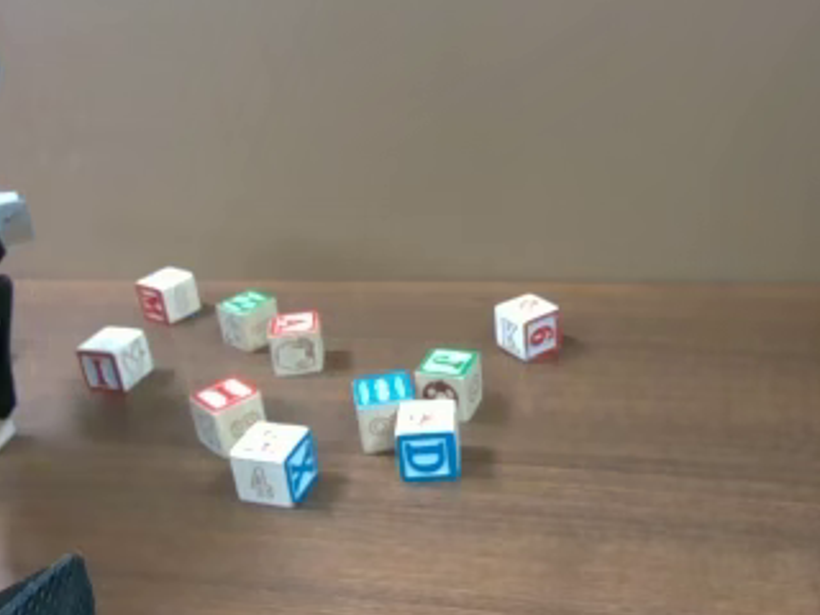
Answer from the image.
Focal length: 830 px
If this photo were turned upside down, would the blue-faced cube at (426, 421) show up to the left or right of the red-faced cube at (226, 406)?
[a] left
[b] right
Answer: [a]
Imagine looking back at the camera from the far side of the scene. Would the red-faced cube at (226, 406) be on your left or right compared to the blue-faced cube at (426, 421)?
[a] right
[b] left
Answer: [a]
